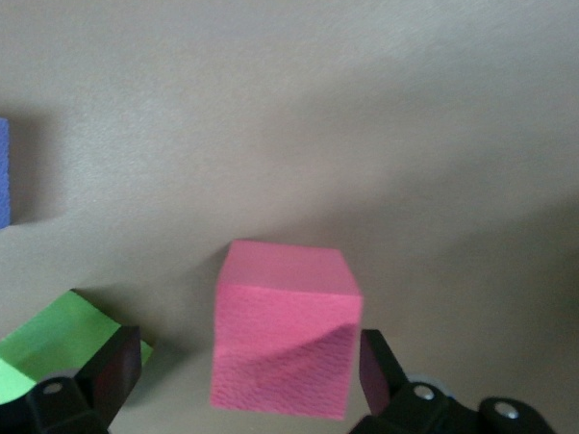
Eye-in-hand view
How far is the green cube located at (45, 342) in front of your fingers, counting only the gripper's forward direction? 1.4 cm
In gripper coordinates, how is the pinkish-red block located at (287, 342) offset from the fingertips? 1.6 cm to the right; 0.8 cm up; 1.0 cm back
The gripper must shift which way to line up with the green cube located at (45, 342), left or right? left
